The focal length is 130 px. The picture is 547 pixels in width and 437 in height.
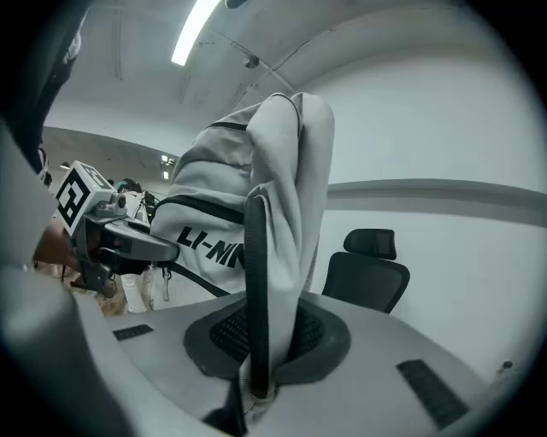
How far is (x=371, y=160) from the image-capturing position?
2.182 feet

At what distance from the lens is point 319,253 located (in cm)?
96.8

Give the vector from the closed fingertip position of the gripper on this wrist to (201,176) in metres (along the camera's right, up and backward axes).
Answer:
(-0.093, 0.111, -0.052)

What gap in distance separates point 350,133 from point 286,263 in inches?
44.89

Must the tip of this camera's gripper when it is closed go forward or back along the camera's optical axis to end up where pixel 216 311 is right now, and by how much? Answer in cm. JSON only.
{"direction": "back", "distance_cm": 4.6}

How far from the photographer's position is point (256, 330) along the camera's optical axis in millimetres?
65

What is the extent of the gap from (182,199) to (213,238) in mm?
71

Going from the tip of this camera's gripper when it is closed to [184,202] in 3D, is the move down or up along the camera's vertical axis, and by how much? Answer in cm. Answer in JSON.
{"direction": "up", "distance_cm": 7.5}

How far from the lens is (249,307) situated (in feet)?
0.23

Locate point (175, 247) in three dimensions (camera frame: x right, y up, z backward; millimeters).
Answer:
(-135, -40, -150)

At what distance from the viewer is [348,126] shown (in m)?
0.81

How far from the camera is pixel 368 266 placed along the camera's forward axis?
624 mm

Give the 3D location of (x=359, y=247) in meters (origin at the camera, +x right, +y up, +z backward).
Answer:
(0.539, -0.185, -0.720)

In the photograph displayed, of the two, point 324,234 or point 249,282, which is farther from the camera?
point 324,234

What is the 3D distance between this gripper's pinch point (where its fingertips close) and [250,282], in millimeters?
40

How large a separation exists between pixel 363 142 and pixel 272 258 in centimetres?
104.8

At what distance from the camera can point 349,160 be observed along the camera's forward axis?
770mm

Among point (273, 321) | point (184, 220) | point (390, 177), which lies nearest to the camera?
point (273, 321)

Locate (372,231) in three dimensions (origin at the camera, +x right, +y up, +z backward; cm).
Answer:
(60.7, -8.1, -68.6)

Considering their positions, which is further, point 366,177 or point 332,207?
point 332,207

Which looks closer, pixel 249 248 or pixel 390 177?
pixel 249 248

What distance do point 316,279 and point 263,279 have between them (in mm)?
1021

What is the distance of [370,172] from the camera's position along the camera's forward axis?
66.0 centimetres

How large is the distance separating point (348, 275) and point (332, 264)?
0.14m

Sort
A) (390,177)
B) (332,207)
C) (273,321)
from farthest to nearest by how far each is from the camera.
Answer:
1. (332,207)
2. (390,177)
3. (273,321)

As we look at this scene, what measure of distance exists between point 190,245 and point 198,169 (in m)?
0.10

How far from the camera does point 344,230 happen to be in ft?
2.85
